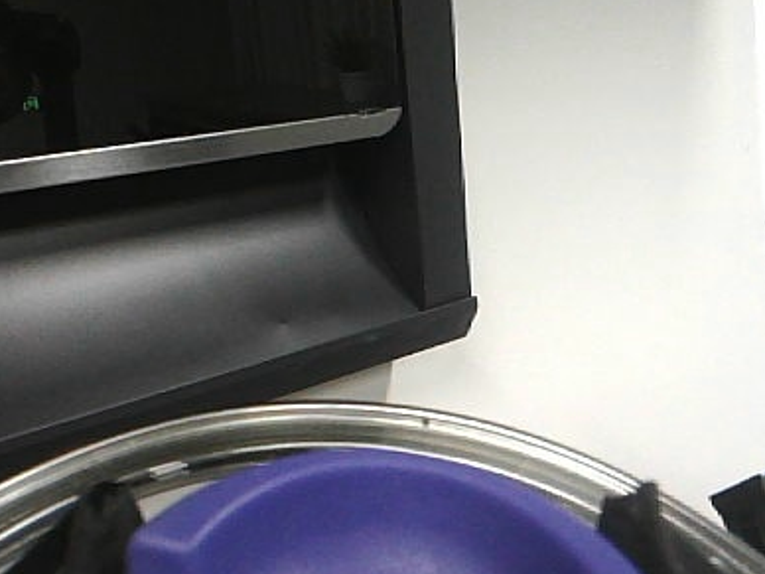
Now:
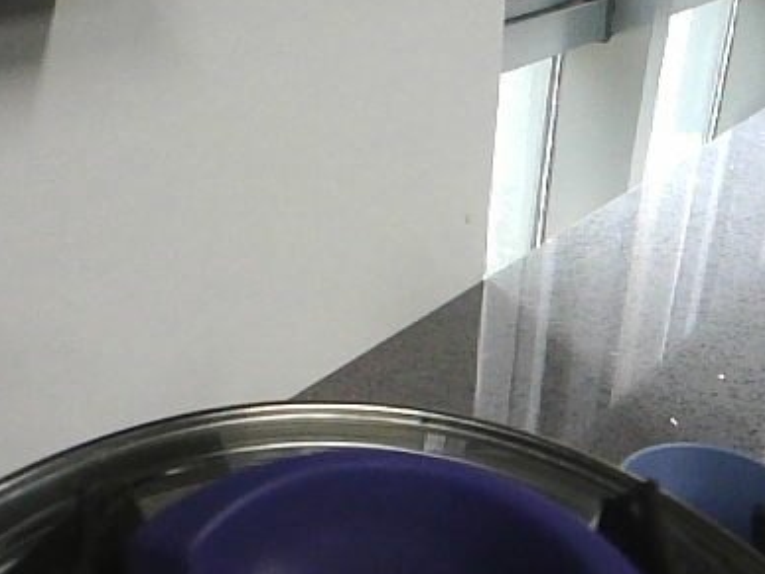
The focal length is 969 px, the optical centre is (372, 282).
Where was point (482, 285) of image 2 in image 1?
out of view
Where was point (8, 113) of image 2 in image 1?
hidden
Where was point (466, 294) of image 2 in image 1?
out of view
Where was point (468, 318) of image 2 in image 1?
out of view
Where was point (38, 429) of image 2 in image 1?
out of view
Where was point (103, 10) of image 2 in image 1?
[426, 361]
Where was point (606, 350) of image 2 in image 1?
out of view
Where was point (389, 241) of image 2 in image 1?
hidden
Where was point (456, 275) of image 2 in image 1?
hidden
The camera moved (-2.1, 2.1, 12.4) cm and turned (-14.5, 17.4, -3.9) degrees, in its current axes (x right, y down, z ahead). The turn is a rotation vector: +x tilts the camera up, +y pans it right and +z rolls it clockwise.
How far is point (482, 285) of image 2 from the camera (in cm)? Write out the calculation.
In image 1: out of view, so can't triangulate
Depth by eye ~ 83.4 cm
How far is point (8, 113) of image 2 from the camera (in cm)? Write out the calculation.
In image 1: hidden, so can't triangulate
Depth by eye ~ 43.3 cm
